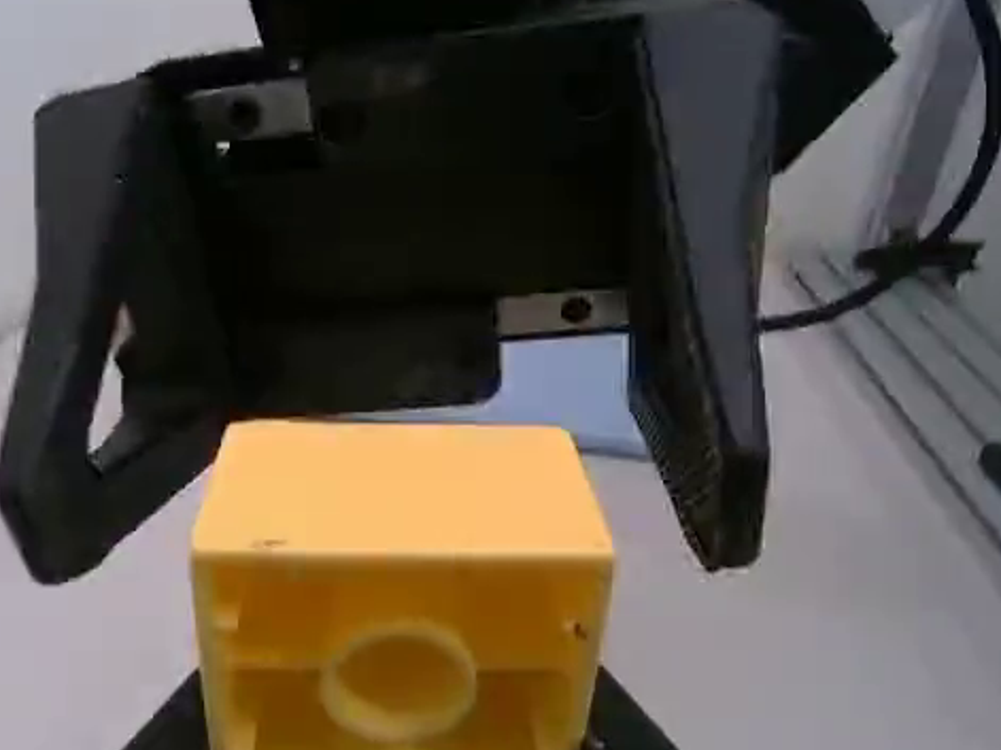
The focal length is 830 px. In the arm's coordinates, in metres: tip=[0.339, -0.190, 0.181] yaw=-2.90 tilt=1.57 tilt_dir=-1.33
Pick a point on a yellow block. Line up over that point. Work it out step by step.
Yellow block: at (400, 591)
Where the gripper would land: (396, 687)
Gap right in the picture ~ 0.001 m
Gap up in the picture ~ -0.019 m (measured in the arm's xy plane; from this camera angle, the point appears above the landing spot)
Picture right, in the arm's axes = (cos(yaw), sin(yaw)) = (cos(-2.90), sin(-2.90)) = (-0.971, -0.239)
Picture up, in the arm's axes = (-sin(yaw), cos(yaw)) = (0.239, -0.971)
Move = gap right * picture right + gap up * picture up = 0.001 * (-0.971, -0.239) + (-0.019) * (0.239, -0.971) = (-0.006, 0.018) m
Target = tip + move = (0.339, -0.190) + (-0.006, 0.018) = (0.333, -0.172) m
Distance to move = sqrt((-0.006)**2 + 0.018**2) = 0.019 m
Lined up to begin with (within 0.02 m)? 0.019 < 0.02, so yes
